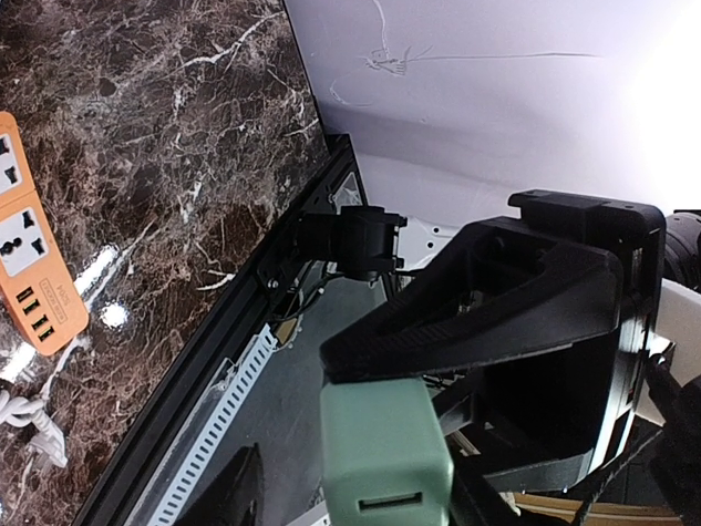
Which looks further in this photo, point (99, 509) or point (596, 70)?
point (596, 70)

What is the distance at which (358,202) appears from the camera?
2.191ft

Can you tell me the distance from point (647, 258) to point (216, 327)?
38.9cm

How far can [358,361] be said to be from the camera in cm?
9.0

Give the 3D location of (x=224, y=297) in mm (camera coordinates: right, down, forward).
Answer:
(-138, 38, 400)

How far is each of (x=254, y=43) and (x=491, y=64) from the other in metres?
0.31

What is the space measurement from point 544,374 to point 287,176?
0.42 m

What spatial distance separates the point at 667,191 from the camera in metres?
0.44

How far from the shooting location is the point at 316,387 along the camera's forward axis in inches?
23.69

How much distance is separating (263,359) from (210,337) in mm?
100

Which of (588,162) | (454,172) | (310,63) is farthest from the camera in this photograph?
(454,172)

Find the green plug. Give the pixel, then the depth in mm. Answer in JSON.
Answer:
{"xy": [383, 456], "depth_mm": 65}

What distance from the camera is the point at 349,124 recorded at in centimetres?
61.0

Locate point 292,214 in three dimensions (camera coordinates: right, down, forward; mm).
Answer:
(-76, -64, 494)

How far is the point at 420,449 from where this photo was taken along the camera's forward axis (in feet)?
0.22

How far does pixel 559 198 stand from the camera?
0.391 feet

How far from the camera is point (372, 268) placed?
0.43 meters

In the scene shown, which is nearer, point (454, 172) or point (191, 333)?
point (191, 333)
